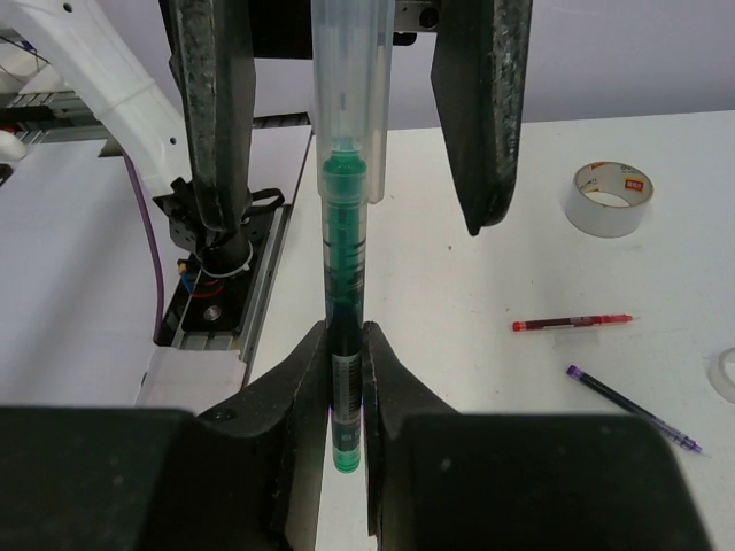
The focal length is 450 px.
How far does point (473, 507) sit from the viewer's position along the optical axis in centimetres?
3.0

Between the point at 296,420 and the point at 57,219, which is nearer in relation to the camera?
the point at 296,420

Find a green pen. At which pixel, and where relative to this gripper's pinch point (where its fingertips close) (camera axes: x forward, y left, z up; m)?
(346, 264), offset (-0.047, -0.001, 0.020)

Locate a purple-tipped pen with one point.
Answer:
(632, 408)

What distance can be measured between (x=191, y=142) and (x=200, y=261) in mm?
472

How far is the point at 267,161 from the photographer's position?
688mm

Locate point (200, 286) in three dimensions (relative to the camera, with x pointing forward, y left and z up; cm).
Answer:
(53.0, 19.8, -0.5)

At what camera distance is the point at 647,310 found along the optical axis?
1.482ft

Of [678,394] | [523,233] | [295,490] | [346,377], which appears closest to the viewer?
[295,490]

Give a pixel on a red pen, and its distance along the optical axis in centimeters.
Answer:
(572, 324), 44.8 centimeters

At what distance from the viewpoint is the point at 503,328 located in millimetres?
459

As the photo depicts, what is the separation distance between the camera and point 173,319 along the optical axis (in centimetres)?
51.3

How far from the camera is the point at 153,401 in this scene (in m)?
0.457

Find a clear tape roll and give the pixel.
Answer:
(722, 374)

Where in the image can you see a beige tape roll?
[608, 198]

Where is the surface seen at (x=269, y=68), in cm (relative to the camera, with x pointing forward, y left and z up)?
(68.9, 15.2, 32.9)

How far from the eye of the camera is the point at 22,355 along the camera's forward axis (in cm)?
51.7

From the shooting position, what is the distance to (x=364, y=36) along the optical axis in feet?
0.253

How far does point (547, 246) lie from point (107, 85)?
18.40 inches

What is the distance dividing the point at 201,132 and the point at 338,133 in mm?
25

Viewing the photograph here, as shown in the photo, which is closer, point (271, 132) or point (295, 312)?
point (295, 312)

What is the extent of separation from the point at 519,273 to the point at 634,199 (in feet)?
0.563
